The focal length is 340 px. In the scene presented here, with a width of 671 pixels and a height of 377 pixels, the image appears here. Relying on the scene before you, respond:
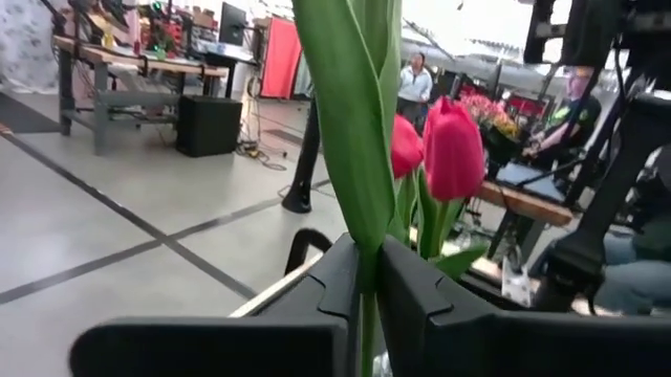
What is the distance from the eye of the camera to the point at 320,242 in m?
0.62

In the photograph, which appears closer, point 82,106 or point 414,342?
point 414,342

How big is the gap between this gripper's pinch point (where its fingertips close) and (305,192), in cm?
271.8

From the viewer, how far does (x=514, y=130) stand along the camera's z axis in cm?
174.7

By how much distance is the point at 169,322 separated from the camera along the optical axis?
0.114 ft

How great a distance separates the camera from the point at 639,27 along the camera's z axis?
228 millimetres

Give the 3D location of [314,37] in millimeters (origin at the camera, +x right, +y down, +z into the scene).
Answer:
(-6, -37, 81)

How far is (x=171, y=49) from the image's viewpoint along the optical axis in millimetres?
3404

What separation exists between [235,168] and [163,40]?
56.78 inches

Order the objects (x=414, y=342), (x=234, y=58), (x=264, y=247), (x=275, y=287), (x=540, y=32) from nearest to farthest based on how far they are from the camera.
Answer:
1. (x=414, y=342)
2. (x=540, y=32)
3. (x=275, y=287)
4. (x=264, y=247)
5. (x=234, y=58)

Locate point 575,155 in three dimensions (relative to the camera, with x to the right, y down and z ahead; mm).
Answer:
(1707, -258, 2420)

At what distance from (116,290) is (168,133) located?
2.36 meters

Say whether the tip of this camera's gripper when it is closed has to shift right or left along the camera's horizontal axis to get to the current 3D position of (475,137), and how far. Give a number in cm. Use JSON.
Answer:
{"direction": "right", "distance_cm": 5.2}

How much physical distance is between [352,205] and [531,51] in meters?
0.27

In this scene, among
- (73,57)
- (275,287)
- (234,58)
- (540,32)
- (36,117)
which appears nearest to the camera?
(540,32)

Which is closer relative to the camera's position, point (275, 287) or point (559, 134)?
point (275, 287)

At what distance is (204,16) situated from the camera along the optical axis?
148.43 inches

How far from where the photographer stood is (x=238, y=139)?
12.949 feet

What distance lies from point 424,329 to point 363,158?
0.04m

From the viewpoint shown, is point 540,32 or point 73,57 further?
point 73,57

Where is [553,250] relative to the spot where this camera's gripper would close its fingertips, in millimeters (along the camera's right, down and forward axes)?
(358, 83, 466)

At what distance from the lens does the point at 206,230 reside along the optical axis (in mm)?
2199

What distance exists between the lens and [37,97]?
3770mm

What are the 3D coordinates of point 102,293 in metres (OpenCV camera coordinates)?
(-1.071, 0.467, 1.530)

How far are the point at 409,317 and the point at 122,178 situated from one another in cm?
297.3

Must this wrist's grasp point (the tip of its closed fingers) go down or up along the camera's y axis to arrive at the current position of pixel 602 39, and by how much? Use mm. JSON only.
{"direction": "up", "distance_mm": 121}

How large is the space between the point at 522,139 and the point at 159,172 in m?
2.65
